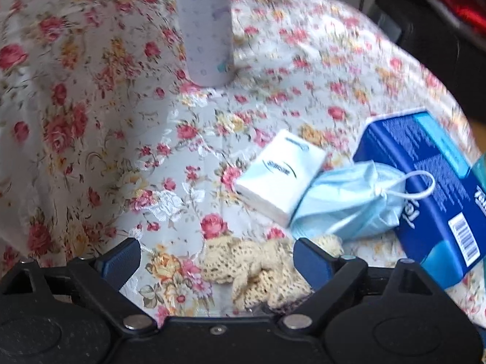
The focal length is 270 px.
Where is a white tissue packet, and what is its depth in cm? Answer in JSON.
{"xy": [279, 173], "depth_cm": 21.6}
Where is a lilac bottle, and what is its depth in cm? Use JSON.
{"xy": [203, 14], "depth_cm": 25.3}
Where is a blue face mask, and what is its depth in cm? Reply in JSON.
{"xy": [347, 199], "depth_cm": 17.7}
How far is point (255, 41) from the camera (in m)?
0.370
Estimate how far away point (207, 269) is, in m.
0.195
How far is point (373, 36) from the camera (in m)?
0.371
